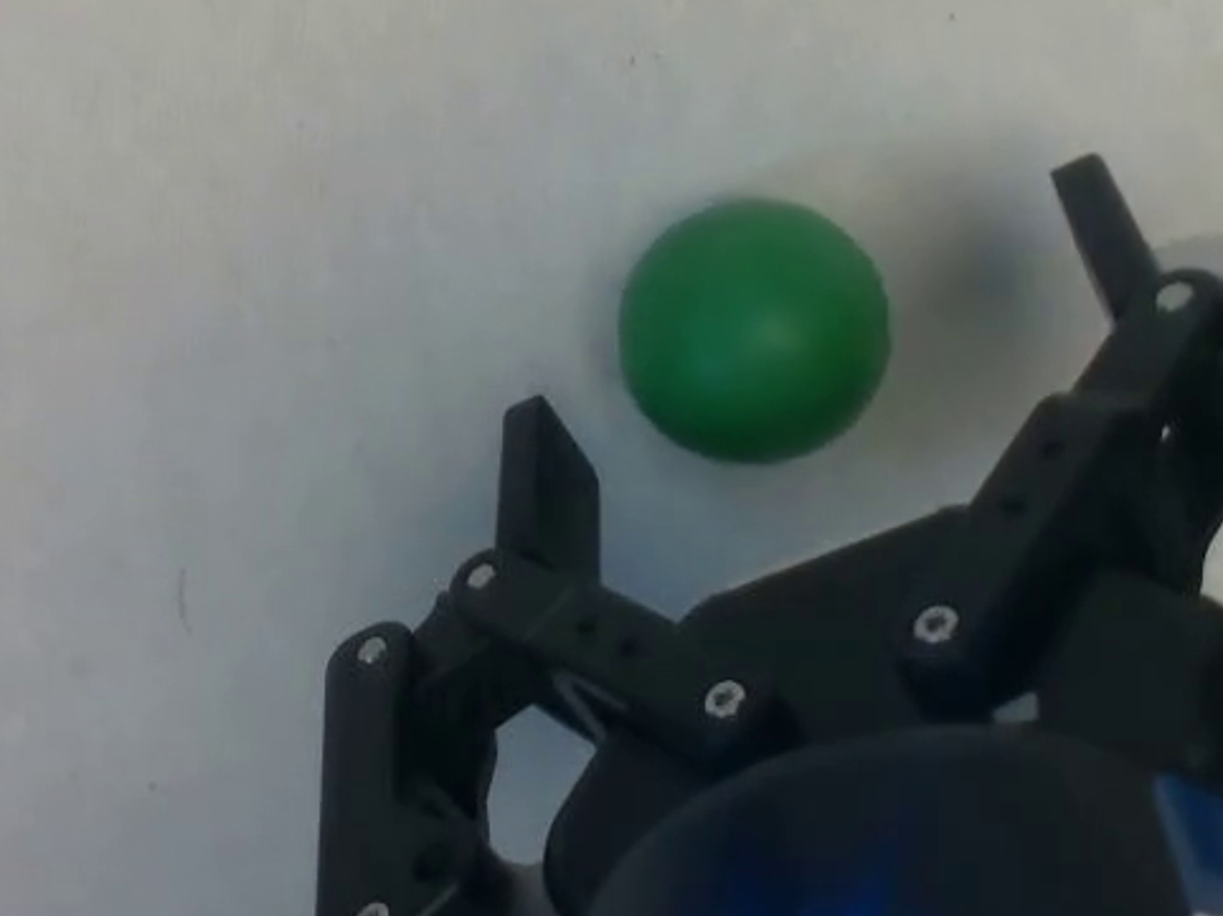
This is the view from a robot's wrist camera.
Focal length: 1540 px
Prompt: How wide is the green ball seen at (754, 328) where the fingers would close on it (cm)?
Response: 4.3 cm

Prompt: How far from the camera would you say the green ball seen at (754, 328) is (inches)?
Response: 9.2 in

